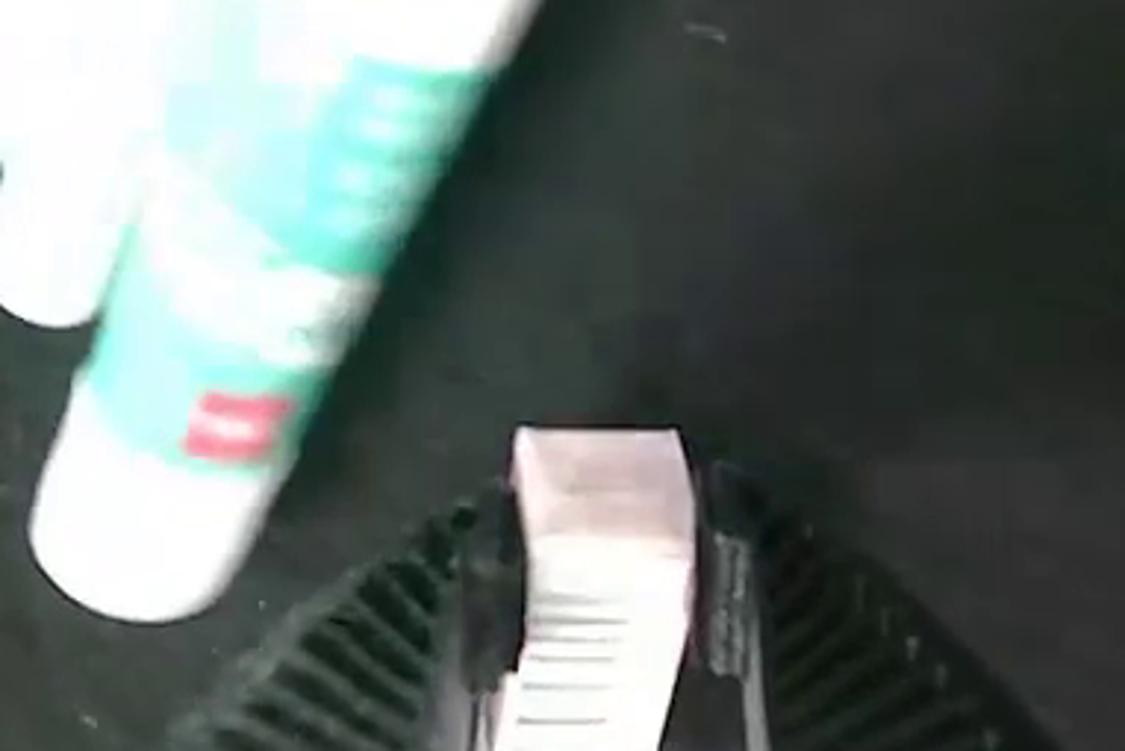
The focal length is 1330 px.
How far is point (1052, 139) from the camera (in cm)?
11.7
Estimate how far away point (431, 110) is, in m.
0.111
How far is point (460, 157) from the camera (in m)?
0.126
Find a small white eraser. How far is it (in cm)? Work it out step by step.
Pixel: (608, 499)
Edge pixels: (516, 668), (671, 688)
Size in the image = √((671 - 516)² + (688 - 668)²) = 156 px
Actual size ≈ 1.5 cm
Distance from the camera = focal length × actual size / size in the image = 1330 × 1.5 / 156 = 12.8 cm
